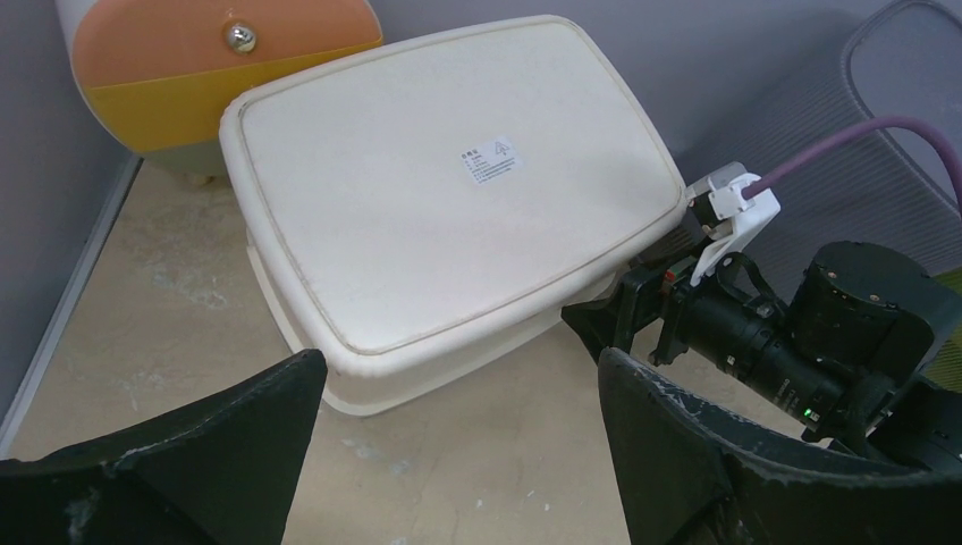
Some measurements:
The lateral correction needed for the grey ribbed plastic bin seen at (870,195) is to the right.
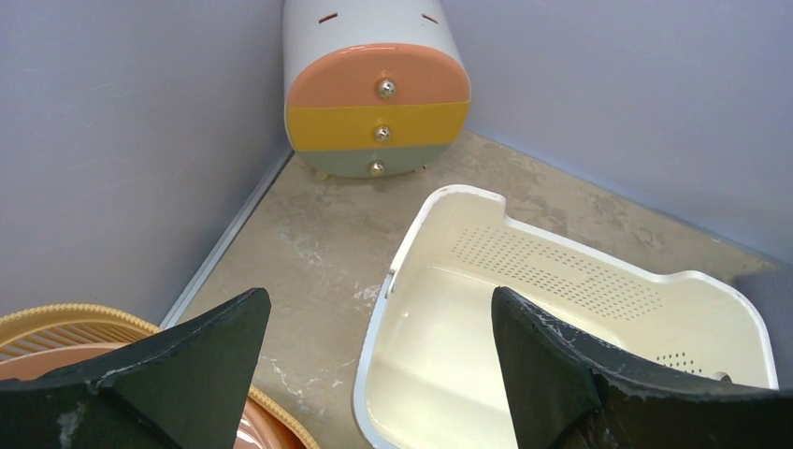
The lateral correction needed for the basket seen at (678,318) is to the right.
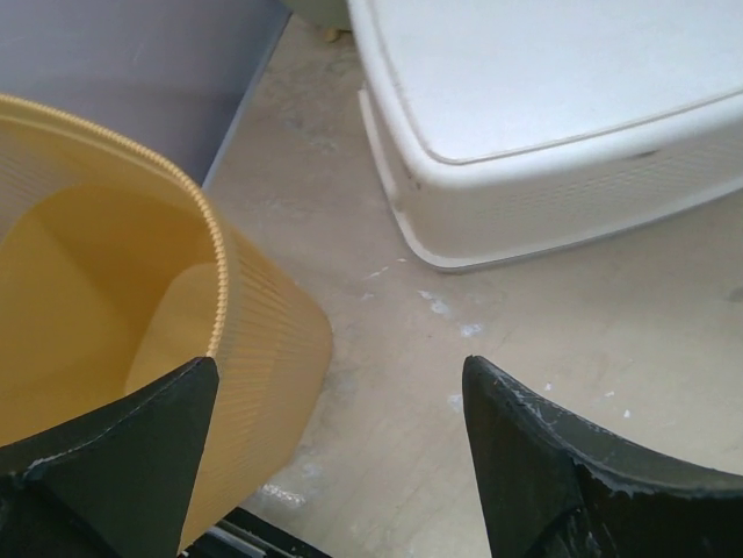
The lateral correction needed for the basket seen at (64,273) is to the left.
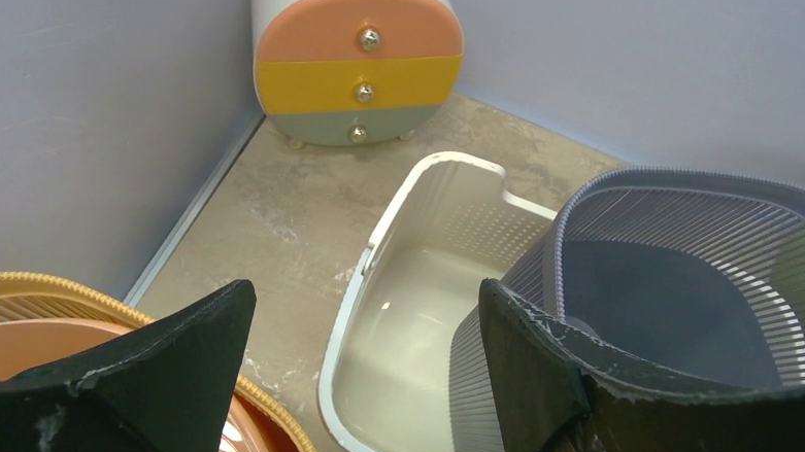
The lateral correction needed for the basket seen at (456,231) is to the right.
